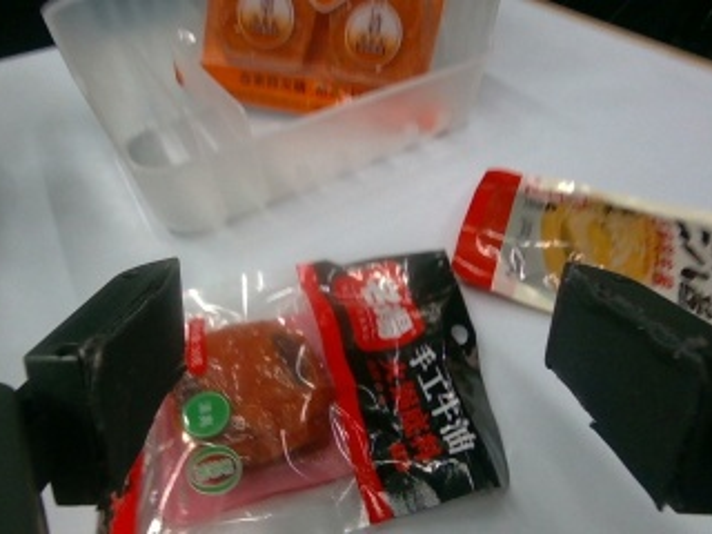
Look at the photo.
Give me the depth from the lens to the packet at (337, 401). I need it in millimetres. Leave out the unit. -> 180
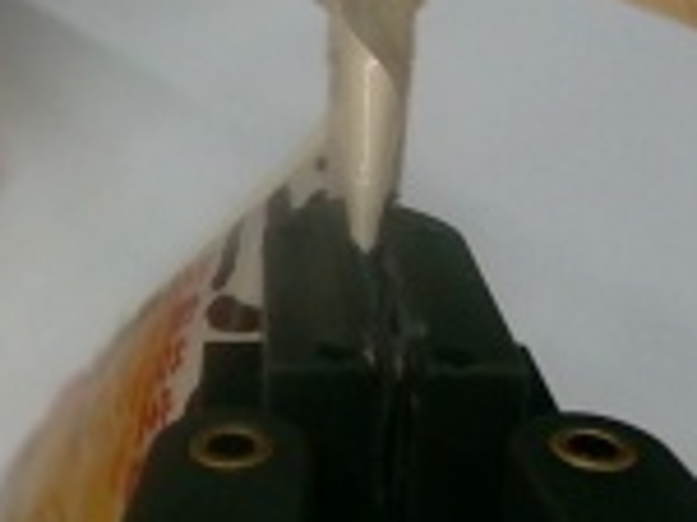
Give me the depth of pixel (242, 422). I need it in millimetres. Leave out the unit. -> 77
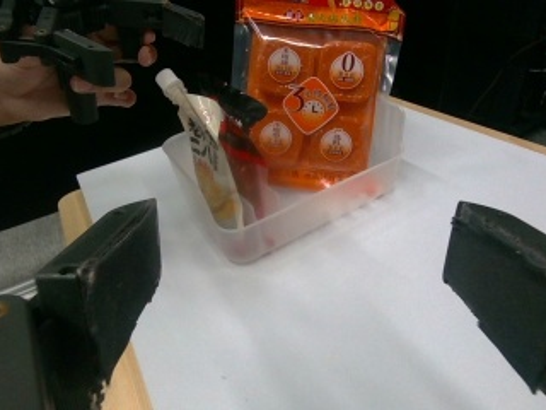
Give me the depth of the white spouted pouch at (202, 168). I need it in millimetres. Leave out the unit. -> 347
